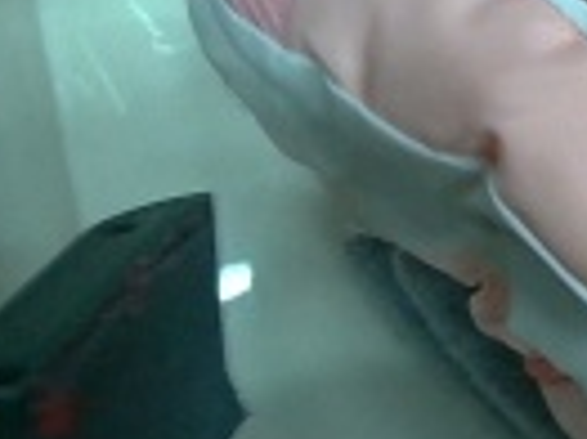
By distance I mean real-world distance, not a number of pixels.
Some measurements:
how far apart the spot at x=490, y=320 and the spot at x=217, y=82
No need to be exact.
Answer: The distance is about 12 centimeters.
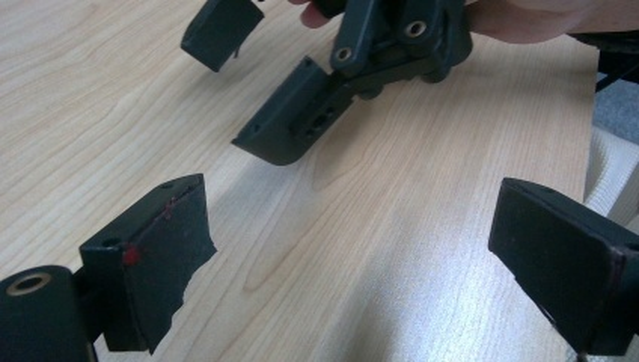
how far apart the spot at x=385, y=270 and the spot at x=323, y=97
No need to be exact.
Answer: The distance is about 8 centimeters.
